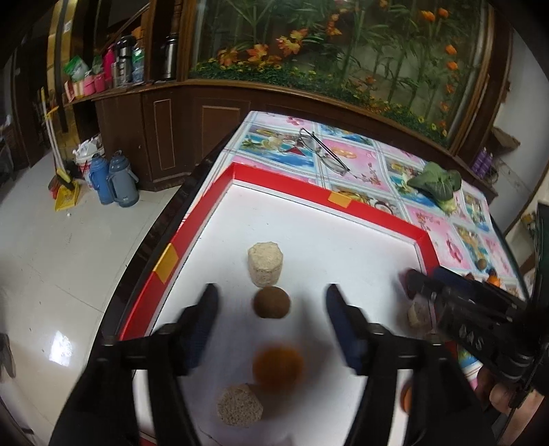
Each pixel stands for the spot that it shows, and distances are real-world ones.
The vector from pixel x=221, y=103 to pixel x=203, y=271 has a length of 109 cm.
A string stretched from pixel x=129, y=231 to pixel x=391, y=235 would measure 122 cm.
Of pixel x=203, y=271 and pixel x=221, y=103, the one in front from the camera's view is pixel x=203, y=271.
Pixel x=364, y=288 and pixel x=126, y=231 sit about 123 cm from each other.
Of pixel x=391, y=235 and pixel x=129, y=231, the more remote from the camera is pixel x=129, y=231.
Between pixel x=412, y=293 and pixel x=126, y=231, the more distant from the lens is pixel x=126, y=231.
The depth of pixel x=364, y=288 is 17 cm.
